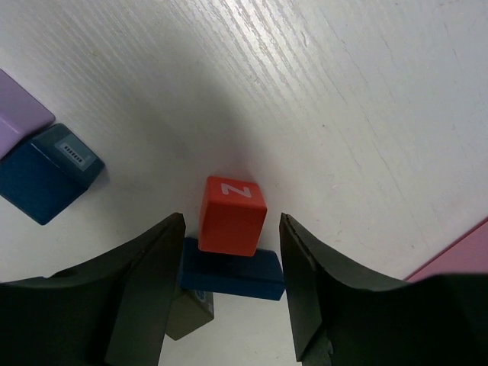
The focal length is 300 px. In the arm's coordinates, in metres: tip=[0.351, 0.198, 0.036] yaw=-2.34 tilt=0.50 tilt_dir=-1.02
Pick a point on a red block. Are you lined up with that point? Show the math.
Red block: at (232, 213)
Going straight down, the gripper lands at: (231, 220)
Offset right in the picture ≈ 0.001 m
Offset up in the picture ≈ 0.006 m
Picture right, in the arm's axes = (cos(yaw), sin(yaw)) = (cos(-2.34), sin(-2.34)) = (-0.696, -0.718)
Picture up, in the arm's axes = (-sin(yaw), cos(yaw)) = (0.718, -0.696)
Move = offset right · picture right + offset up · picture up = 0.001 · (-0.696, -0.718) + 0.006 · (0.718, -0.696) = (0.004, -0.005) m
Goal = tip + move = (0.351, 0.198) + (0.004, -0.005) = (0.355, 0.193) m
Length of the move = √(0.004² + (-0.005)²) = 0.006 m
Lined up (within 0.02 m)? 0.006 < 0.02, so yes
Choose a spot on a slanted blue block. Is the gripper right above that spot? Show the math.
Slanted blue block: at (51, 168)
Going straight down, the gripper lands at: (231, 220)
Offset right in the picture ≈ -0.074 m
Offset up in the picture ≈ 0.032 m
Picture right, in the arm's axes = (cos(yaw), sin(yaw)) = (cos(-2.34), sin(-2.34)) = (-0.696, -0.718)
Picture up, in the arm's axes = (-sin(yaw), cos(yaw)) = (0.718, -0.696)
Move = offset right · picture right + offset up · picture up = -0.074 · (-0.696, -0.718) + 0.032 · (0.718, -0.696) = (0.074, 0.031) m
Goal = tip + move = (0.351, 0.198) + (0.074, 0.031) = (0.425, 0.229) m
Length of the move = √(0.074² + 0.031²) = 0.080 m
Lined up (within 0.02 m)? 0.080 ≥ 0.02, so no
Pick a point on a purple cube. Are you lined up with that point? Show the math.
Purple cube: at (24, 116)
Going straight down, the gripper lands at: (231, 220)
Offset right in the picture ≈ -0.084 m
Offset up in the picture ≈ 0.052 m
Picture right, in the arm's axes = (cos(yaw), sin(yaw)) = (cos(-2.34), sin(-2.34)) = (-0.696, -0.718)
Picture up, in the arm's axes = (-sin(yaw), cos(yaw)) = (0.718, -0.696)
Move = offset right · picture right + offset up · picture up = -0.084 · (-0.696, -0.718) + 0.052 · (0.718, -0.696) = (0.096, 0.024) m
Goal = tip + move = (0.351, 0.198) + (0.096, 0.024) = (0.447, 0.222) m
Length of the move = √(0.096² + 0.024²) = 0.099 m
Lined up (within 0.02 m)? 0.099 ≥ 0.02, so no
